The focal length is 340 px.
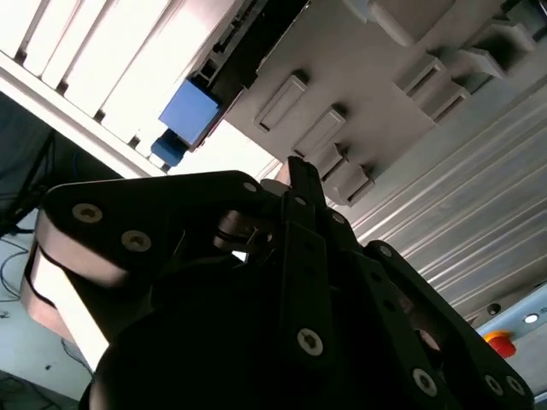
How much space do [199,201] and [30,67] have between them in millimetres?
313

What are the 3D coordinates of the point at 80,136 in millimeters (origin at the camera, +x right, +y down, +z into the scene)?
(-195, -68, 340)

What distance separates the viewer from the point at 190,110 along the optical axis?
165mm

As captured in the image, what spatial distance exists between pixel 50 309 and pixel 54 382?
2423mm

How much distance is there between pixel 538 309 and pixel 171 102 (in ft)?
1.527

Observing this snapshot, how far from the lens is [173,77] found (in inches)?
12.16

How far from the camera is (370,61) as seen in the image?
29.1 cm

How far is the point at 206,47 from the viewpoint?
29.1cm

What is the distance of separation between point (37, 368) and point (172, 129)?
2.329 metres

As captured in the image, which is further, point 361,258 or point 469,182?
point 469,182

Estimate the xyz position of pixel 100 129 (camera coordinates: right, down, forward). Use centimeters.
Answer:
(-17.3, -7.4, 33.7)

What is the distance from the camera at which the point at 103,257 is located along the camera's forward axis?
2.79 inches

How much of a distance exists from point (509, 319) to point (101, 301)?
47.9 cm

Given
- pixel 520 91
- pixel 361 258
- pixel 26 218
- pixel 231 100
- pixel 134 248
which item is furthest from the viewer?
pixel 26 218

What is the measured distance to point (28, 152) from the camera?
48.63 inches

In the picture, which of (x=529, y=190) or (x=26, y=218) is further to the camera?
(x=26, y=218)

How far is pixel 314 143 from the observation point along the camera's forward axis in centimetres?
32.4

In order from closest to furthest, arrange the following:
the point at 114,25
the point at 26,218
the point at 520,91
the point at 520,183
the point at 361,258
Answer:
the point at 361,258, the point at 114,25, the point at 520,91, the point at 520,183, the point at 26,218

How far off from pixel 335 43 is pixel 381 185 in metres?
0.154

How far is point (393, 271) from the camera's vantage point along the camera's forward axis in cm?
11.6

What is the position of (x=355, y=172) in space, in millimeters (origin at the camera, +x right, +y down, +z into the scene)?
(83, -32, 343)

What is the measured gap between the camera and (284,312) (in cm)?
6.8

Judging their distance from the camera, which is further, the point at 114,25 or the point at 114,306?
the point at 114,25
